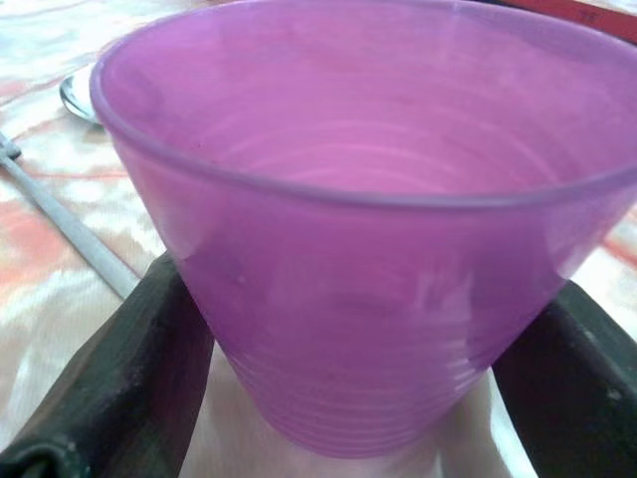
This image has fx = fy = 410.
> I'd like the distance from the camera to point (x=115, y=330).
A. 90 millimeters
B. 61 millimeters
B
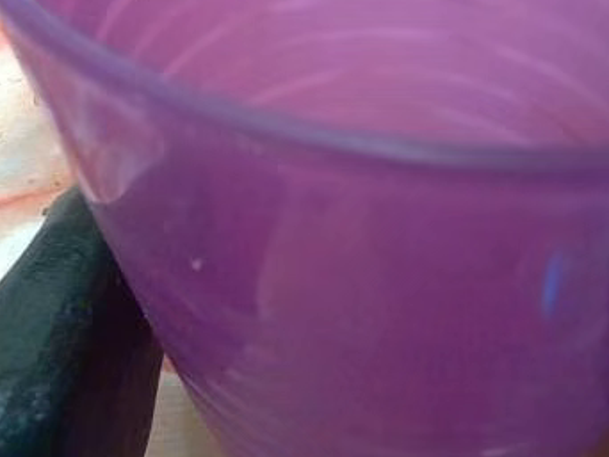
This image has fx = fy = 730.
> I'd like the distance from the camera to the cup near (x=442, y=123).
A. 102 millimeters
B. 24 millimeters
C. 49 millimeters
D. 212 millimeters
A
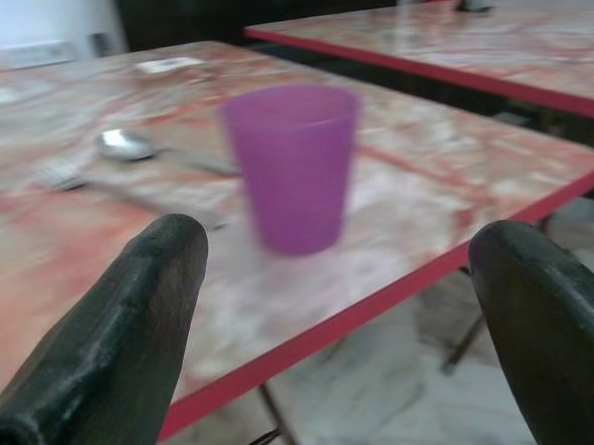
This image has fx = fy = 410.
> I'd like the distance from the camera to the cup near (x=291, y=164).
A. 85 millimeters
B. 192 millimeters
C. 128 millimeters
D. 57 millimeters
B
